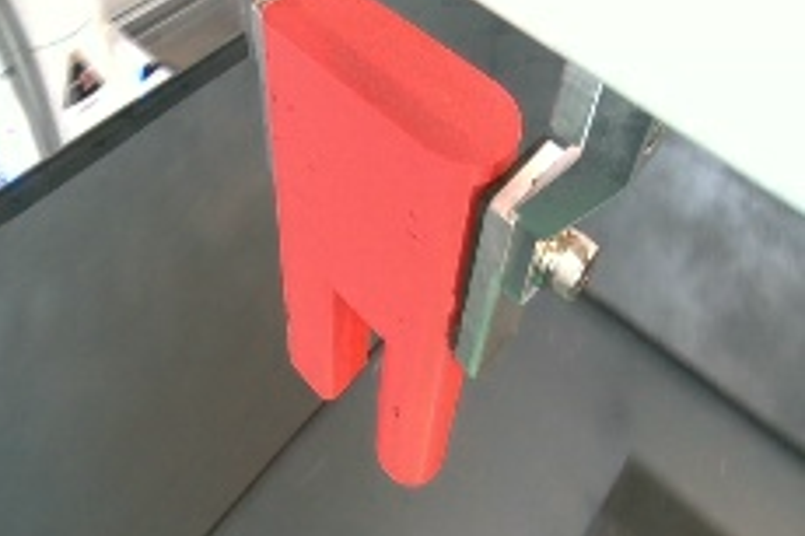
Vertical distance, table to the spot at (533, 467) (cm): 0
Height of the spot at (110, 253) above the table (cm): 13
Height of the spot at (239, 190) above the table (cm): 12
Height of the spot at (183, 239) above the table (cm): 12
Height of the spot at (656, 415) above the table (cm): 0
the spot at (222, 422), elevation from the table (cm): 4
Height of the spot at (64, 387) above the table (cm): 10
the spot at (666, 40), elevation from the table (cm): 36
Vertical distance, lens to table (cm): 39
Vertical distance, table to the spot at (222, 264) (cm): 10
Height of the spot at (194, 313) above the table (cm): 9
